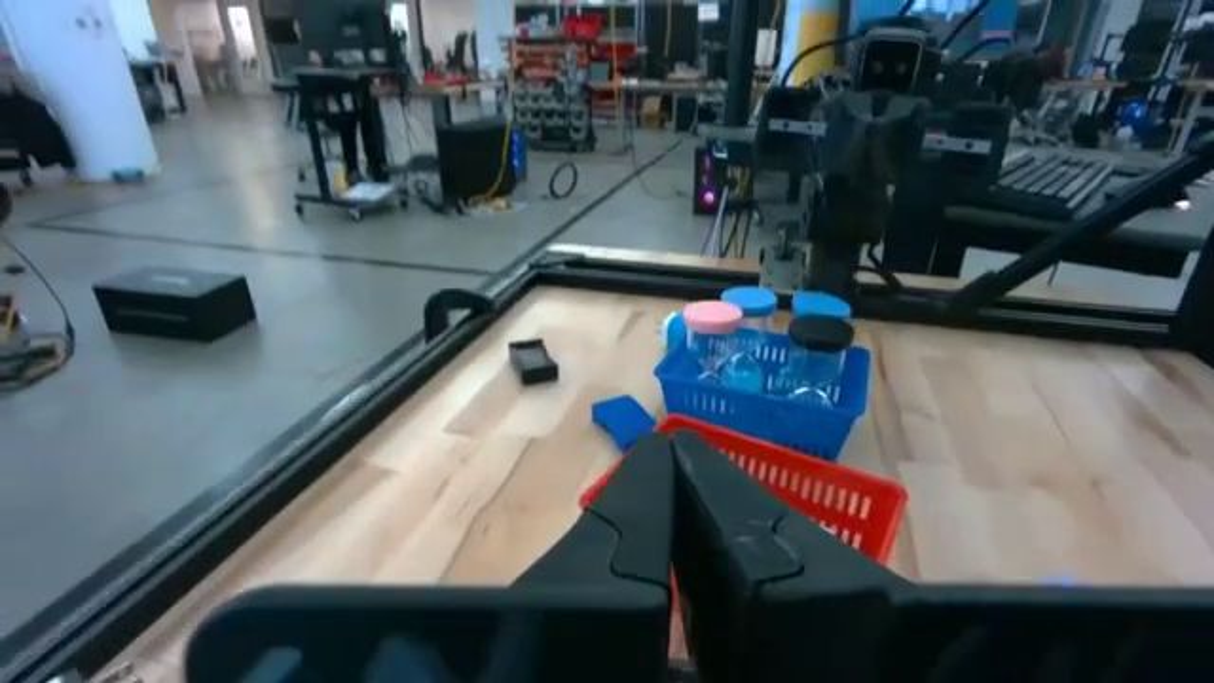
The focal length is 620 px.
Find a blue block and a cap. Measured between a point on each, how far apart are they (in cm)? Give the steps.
Blue block: at (617, 414), depth ≈ 49.5 cm
Cap: at (752, 300), depth ≈ 48.0 cm
Offset across the image ≈ 13.9 cm
Depth offset = 49.5 − 48.0 = 1.5 cm
Straight-line distance = √(offset across the image² + depth offset²) = √(13.9² + 1.5²) = 14.0 cm
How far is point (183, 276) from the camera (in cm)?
272.5
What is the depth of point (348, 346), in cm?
250.9
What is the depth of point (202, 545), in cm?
35.8
